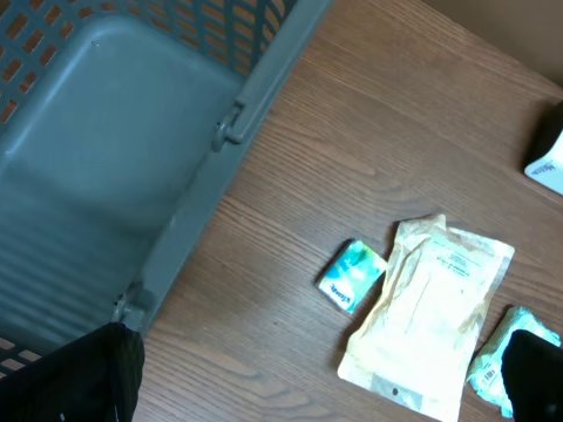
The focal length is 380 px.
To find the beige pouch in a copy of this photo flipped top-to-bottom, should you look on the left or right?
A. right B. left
A. right
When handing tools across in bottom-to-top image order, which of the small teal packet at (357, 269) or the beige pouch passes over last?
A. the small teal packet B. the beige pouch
A. the small teal packet
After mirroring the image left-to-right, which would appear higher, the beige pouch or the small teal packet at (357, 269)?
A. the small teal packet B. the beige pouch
A. the small teal packet
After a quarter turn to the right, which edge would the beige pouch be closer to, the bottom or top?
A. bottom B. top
A. bottom
